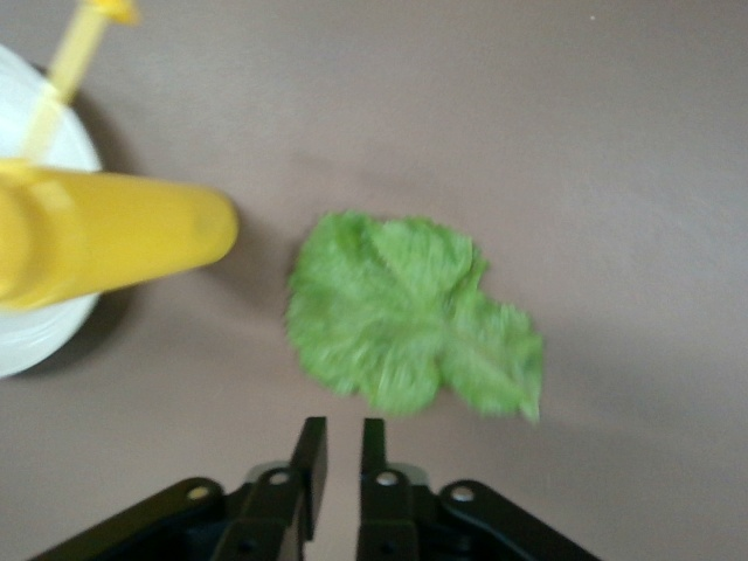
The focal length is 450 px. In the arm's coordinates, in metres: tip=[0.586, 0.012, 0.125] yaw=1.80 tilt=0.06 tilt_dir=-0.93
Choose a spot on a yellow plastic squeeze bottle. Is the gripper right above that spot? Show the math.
Yellow plastic squeeze bottle: pixel (82, 234)
Spot straight below the gripper: (366, 358)
Error right in the picture ≈ -0.077 m
Error up in the picture ≈ 0.080 m
Picture right, in the arm's axes = (cos(yaw), sin(yaw)) = (cos(1.80), sin(1.80)) = (-0.227, 0.974)
Picture up, in the arm's axes = (-sin(yaw), cos(yaw)) = (-0.974, -0.227)
Move = error right · picture right + error up · picture up = -0.077 · (-0.227, 0.974) + 0.080 · (-0.974, -0.227) = (-0.060, -0.093) m
New position = tip + move = (0.586, 0.012) + (-0.060, -0.093) = (0.526, -0.081) m
Distance to move = √((-0.060)² + (-0.093)²) = 0.111 m
Lined up (within 0.02 m)? 0.111 ≥ 0.02, so no
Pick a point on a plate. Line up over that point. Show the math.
Plate: pixel (32, 336)
Spot straight below the gripper: (366, 358)
Error right in the picture ≈ -0.207 m
Error up in the picture ≈ 0.013 m
Picture right, in the arm's axes = (cos(yaw), sin(yaw)) = (cos(1.80), sin(1.80)) = (-0.227, 0.974)
Picture up, in the arm's axes = (-sin(yaw), cos(yaw)) = (-0.974, -0.227)
Move = error right · picture right + error up · picture up = -0.207 · (-0.227, 0.974) + 0.013 · (-0.974, -0.227) = (0.034, -0.205) m
New position = tip + move = (0.586, 0.012) + (0.034, -0.205) = (0.620, -0.193) m
Distance to move = √(0.034² + (-0.205)²) = 0.208 m
Lined up before moving (within 0.02 m)? 0.208 ≥ 0.02, so no
